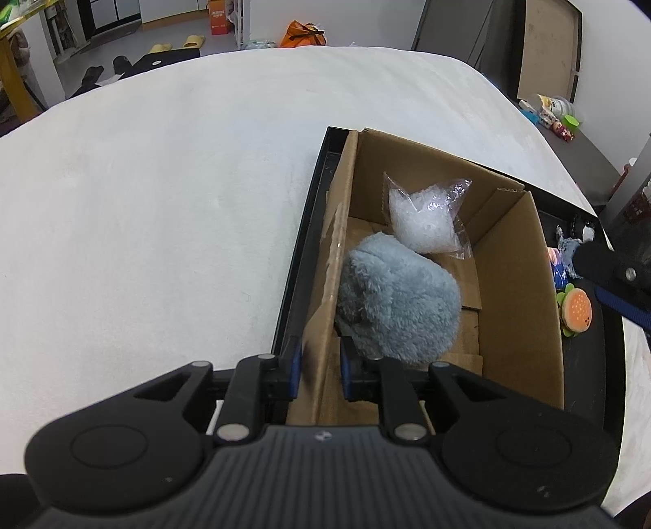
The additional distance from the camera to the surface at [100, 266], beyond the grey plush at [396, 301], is 7 centimetres.
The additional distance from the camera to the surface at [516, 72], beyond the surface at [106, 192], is 24 centimetres.
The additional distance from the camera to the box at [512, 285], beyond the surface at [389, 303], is 4 centimetres.
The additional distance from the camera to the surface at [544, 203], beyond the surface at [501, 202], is 9 centimetres.
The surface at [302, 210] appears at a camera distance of 27 centimetres.
